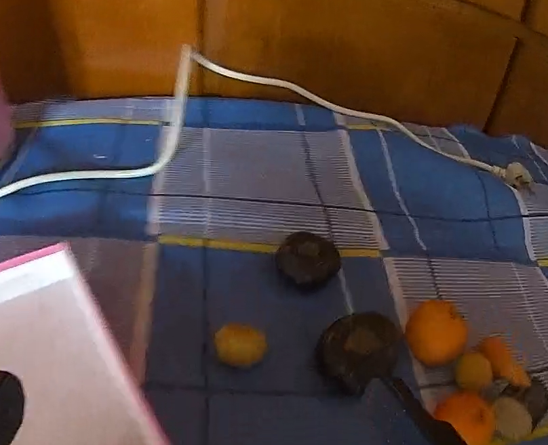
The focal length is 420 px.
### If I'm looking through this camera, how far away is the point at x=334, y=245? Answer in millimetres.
Roughly 283 mm

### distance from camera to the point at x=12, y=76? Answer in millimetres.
Roughly 392 mm

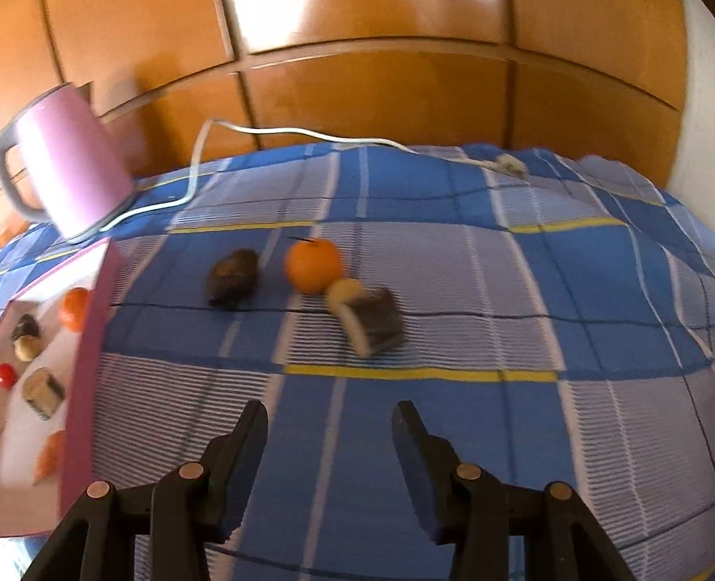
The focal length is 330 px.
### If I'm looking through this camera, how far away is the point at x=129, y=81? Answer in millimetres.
Roughly 372 mm

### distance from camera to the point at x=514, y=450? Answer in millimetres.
Roughly 137 mm

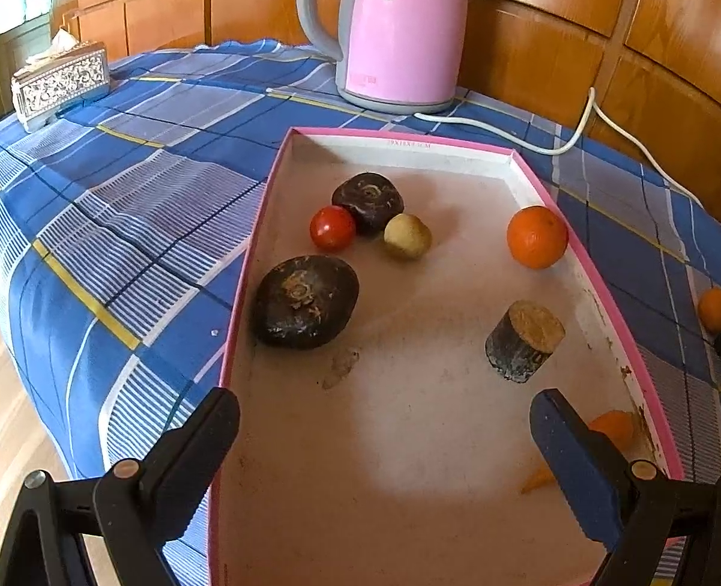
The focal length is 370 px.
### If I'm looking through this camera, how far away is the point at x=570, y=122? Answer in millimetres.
Roughly 441 mm

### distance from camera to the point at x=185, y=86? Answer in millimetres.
Roughly 430 mm

